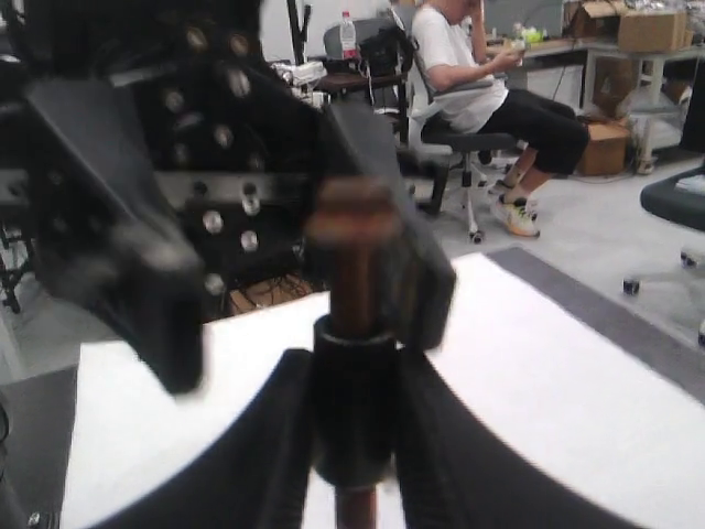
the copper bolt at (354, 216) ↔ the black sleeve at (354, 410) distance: 3.8 centimetres
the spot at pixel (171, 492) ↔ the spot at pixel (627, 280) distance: 238.8 centimetres
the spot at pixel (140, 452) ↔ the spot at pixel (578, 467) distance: 42.3 centimetres
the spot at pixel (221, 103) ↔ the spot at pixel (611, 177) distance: 365.2 centimetres
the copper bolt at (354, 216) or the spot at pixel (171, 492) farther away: the copper bolt at (354, 216)
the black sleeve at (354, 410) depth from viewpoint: 10.6 centimetres
